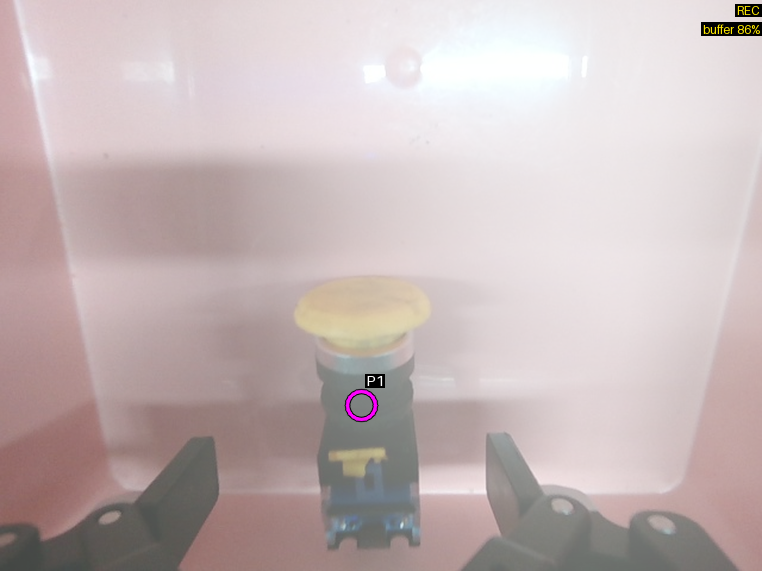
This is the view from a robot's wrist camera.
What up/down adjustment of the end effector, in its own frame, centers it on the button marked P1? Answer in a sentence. From the hand camera's perspective, the button marked P1 is offset from the gripper centerline by 2.8 cm up.
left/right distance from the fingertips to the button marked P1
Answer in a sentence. The side offset from the fingertips to the button marked P1 works out to 0.4 cm right.
